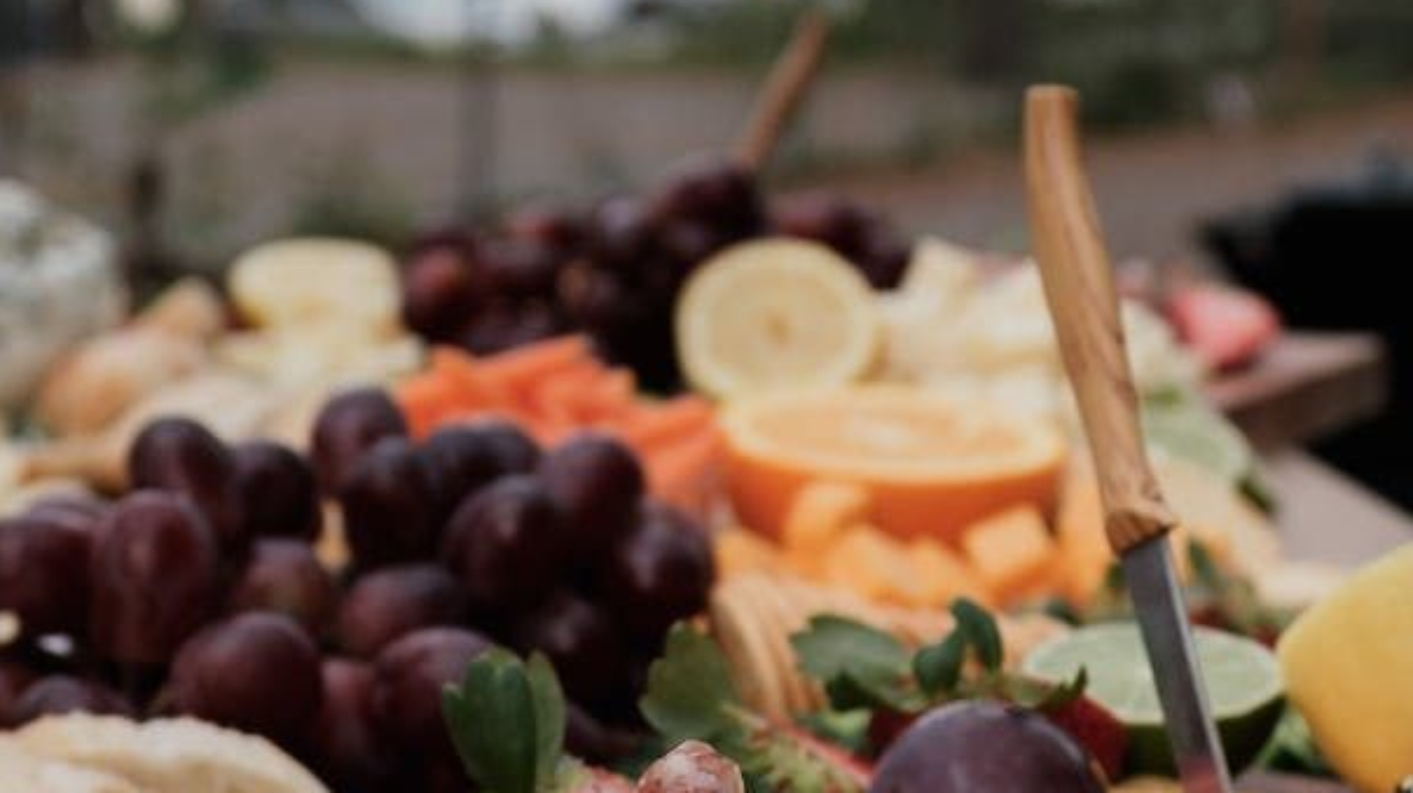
Q1. Range to the knife located at column 1119, row 433?
A) 40 inches B) 20 inches
A1. B

Q2. What's the 3D distance the surface at column 188, row 618 to the halved orange located at column 887, row 457?
A) 8 inches B) 4 inches
A2. A

Q3. What depth does the camera see the halved orange located at column 887, row 457 at?
A) 19 inches B) 29 inches
A3. B

Q4. I want to know how far the bread slice located at column 221, row 791 is from the camera.
A) 21 inches B) 89 inches C) 43 inches
A4. A

